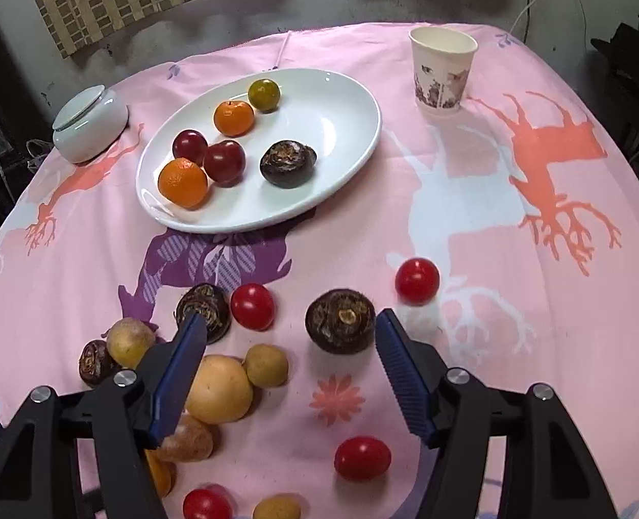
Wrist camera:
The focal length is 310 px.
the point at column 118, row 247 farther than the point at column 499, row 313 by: 81 millimeters
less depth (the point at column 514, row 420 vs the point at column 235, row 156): The point at column 514, row 420
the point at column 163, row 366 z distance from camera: 82 millimeters
